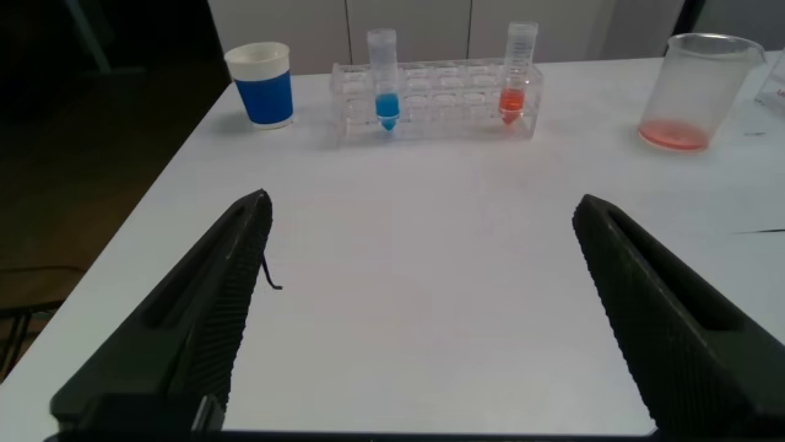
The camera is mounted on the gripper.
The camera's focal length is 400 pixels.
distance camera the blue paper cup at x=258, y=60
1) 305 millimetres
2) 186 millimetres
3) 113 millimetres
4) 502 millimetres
4) 502 millimetres
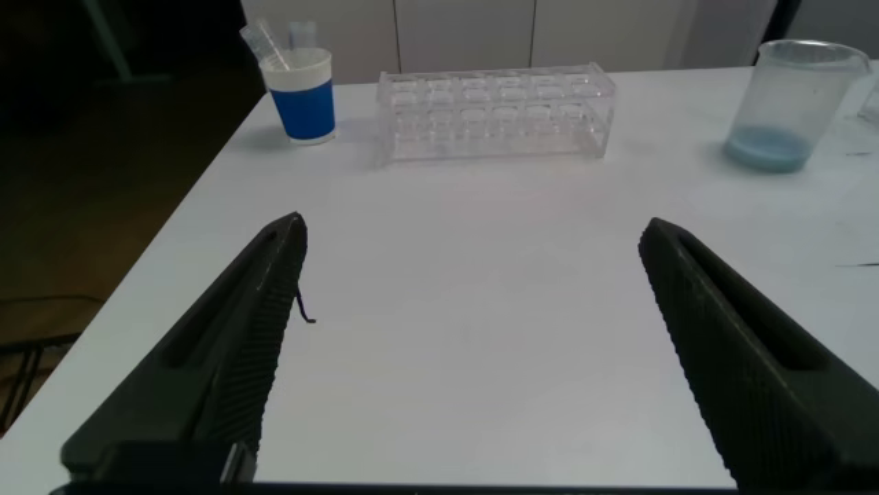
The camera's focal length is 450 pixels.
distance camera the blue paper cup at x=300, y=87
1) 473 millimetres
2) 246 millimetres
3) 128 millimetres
1) 473 millimetres
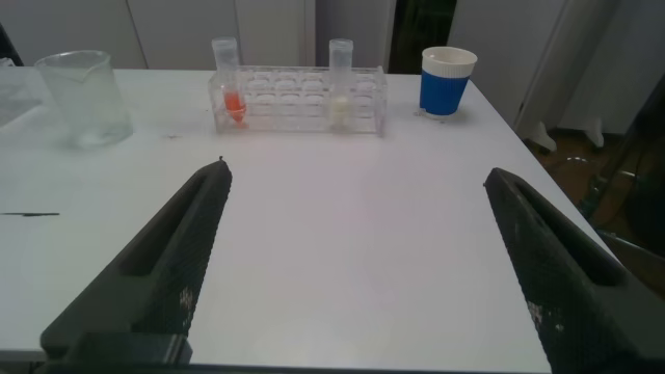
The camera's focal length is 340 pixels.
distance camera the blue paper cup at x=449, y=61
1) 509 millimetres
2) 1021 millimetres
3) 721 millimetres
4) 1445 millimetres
1) 509 millimetres
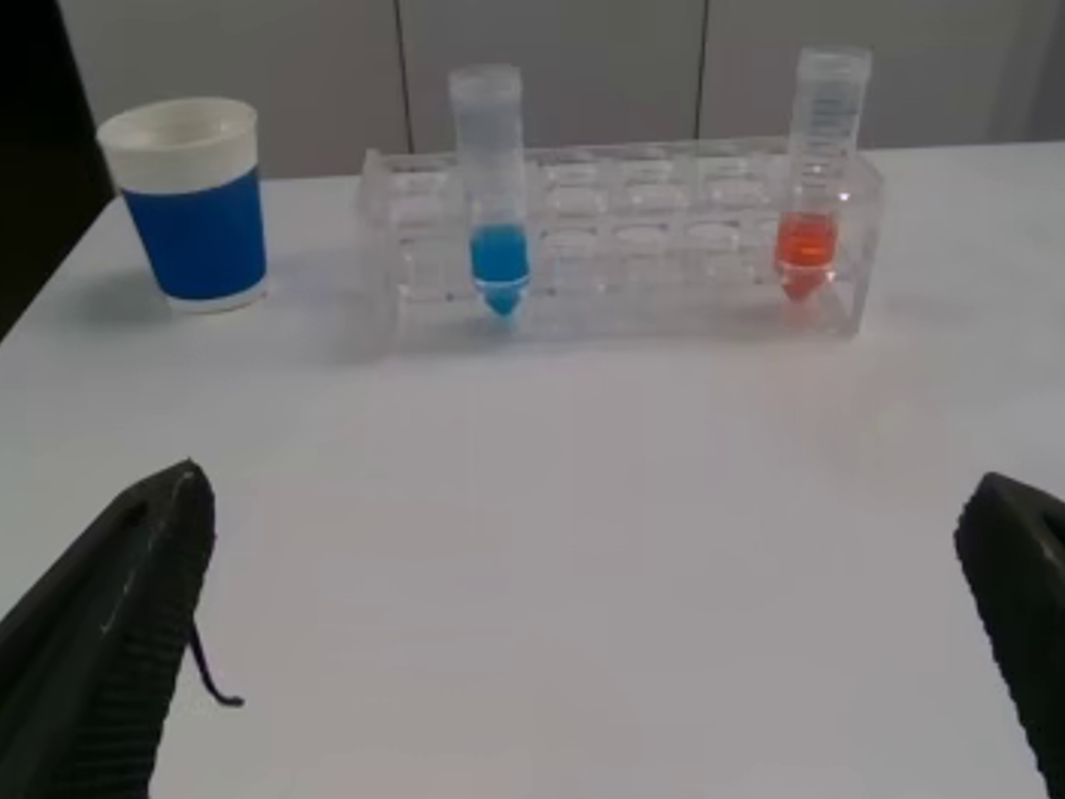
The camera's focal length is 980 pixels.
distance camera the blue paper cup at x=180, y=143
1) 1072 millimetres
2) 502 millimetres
2) 502 millimetres
